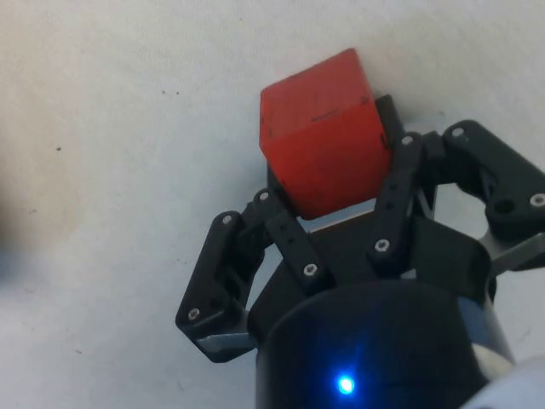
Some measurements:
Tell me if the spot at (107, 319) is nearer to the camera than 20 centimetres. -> no
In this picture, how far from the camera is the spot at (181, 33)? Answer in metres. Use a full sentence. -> From the viewpoint of this photo, the spot at (181, 33) is 0.233 metres away.
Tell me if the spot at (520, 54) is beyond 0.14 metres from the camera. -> yes
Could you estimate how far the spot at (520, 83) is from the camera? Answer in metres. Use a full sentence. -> In camera coordinates, the spot at (520, 83) has a depth of 0.253 metres.
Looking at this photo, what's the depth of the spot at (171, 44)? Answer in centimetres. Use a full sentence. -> The camera sees the spot at (171, 44) at a depth of 23.7 centimetres.
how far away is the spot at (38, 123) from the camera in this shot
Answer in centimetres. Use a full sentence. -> The spot at (38, 123) has a depth from the camera of 26.2 centimetres.
